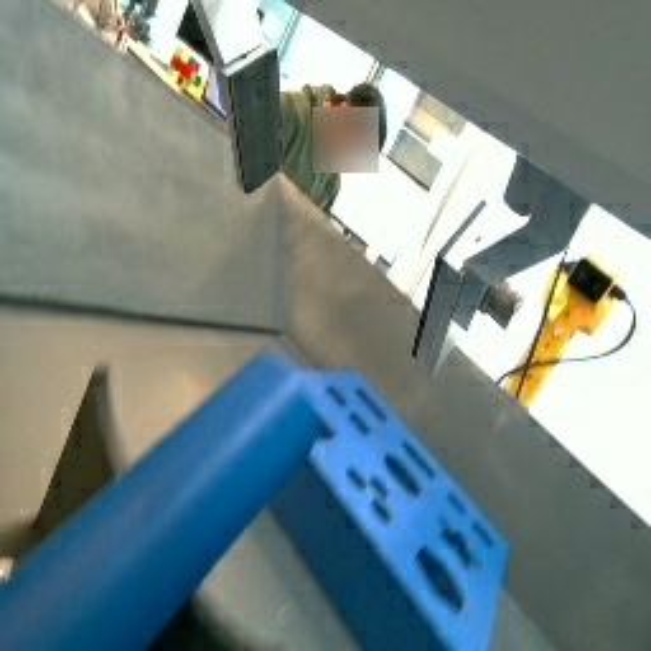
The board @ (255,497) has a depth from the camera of 144 millimetres.
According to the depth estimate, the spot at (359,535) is 276 millimetres from the camera.
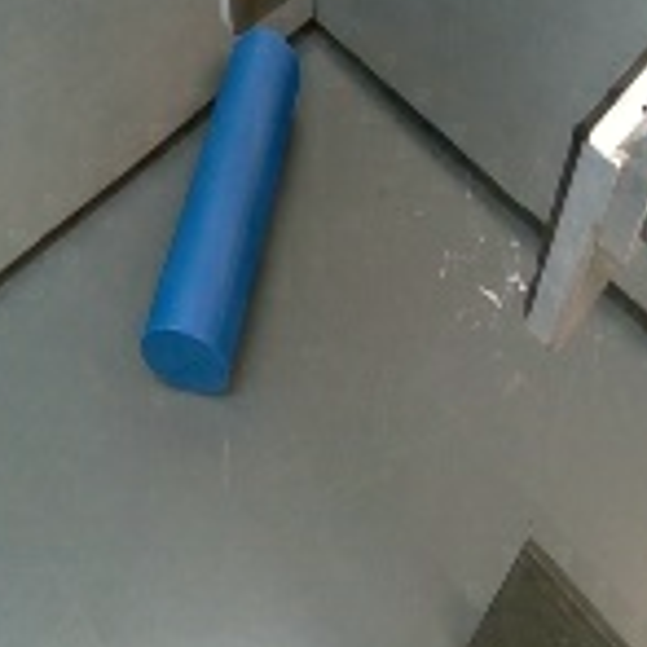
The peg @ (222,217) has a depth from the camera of 320 millimetres.
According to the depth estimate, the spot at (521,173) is 355 millimetres from the camera.
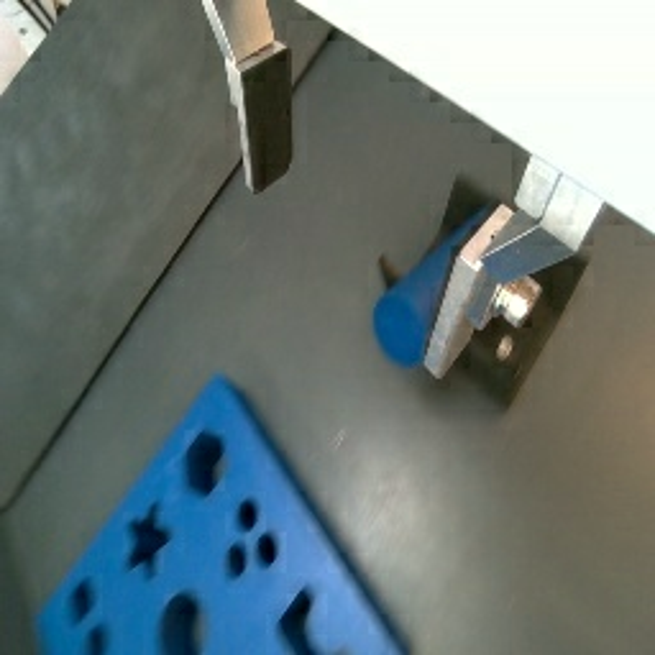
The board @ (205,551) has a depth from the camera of 322 millimetres.
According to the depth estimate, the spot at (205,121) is 479 millimetres from the camera.
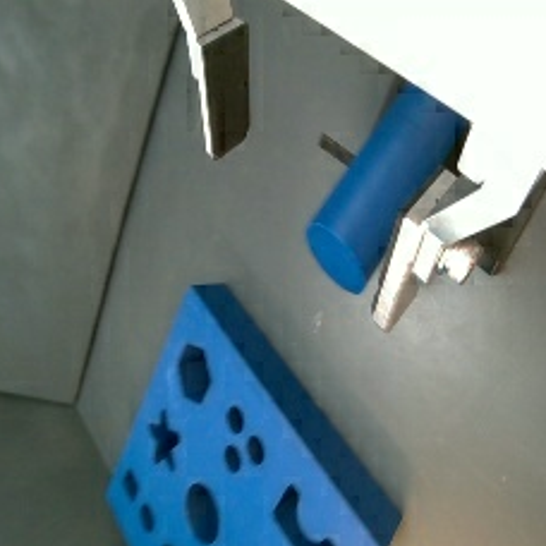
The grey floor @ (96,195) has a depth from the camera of 459 millimetres.
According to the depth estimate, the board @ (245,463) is 315 millimetres from the camera.
